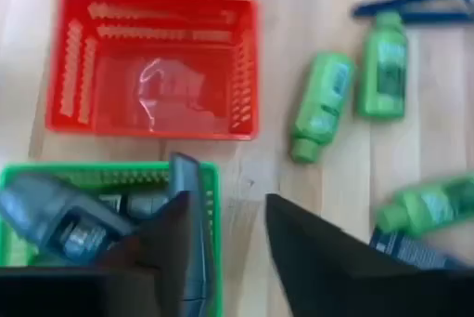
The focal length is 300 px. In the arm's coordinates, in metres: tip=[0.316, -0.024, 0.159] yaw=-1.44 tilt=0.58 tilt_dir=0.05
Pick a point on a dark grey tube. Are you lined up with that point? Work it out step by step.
Dark grey tube: pixel (55, 218)
Going straight down, the gripper lands at: (209, 213)
Error right in the picture: about -0.098 m
Error up in the picture: about -0.004 m
Picture right, in the arm's axes = (cos(yaw), sin(yaw)) = (cos(-1.44), sin(-1.44)) = (0.130, -0.991)
Picture up, in the arm's axes = (-sin(yaw), cos(yaw)) = (0.991, 0.130)
Move = error right * picture right + error up * picture up = -0.098 * (0.130, -0.991) + (-0.004) * (0.991, 0.130) = (-0.017, 0.097) m
Goal = tip + move = (0.316, -0.024) + (-0.017, 0.097) = (0.299, 0.073) m
Distance to move = sqrt((-0.017)^2 + 0.097^2) = 0.098 m
Lined up (within 0.02 m)? 0.098 >= 0.02, so no
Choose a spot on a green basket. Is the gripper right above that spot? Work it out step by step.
Green basket: pixel (212, 181)
Going straight down, the gripper lands at: (209, 213)
Error right in the picture: about 0.003 m
Error up in the picture: about 0.022 m
Picture right, in the arm's axes = (cos(yaw), sin(yaw)) = (cos(-1.44), sin(-1.44)) = (0.130, -0.991)
Picture up, in the arm's axes = (-sin(yaw), cos(yaw)) = (0.991, 0.130)
Move = error right * picture right + error up * picture up = 0.003 * (0.130, -0.991) + 0.022 * (0.991, 0.130) = (0.022, 0.000) m
Goal = tip + move = (0.316, -0.024) + (0.022, 0.000) = (0.338, -0.024) m
Distance to move = sqrt(0.022^2 + 0.000^2) = 0.022 m
Lined up (within 0.02 m)? 0.022 >= 0.02, so no
